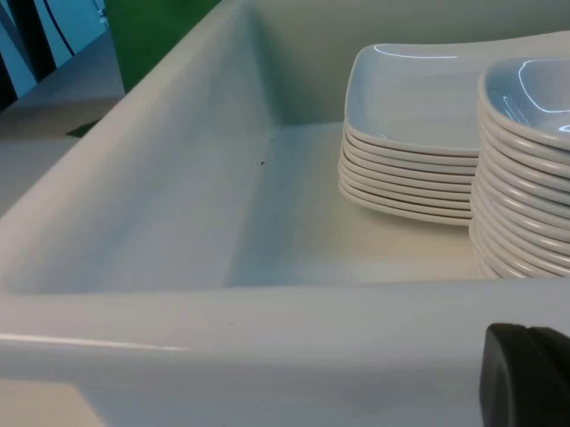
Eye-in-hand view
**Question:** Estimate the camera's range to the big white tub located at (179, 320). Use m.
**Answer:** 0.165m

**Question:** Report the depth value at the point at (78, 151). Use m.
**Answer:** 0.284m

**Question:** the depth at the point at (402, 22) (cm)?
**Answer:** 55.6cm

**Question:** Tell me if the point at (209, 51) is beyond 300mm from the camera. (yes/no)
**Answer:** yes

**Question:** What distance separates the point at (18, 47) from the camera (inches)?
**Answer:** 43.1in

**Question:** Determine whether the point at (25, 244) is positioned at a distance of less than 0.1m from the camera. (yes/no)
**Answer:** no

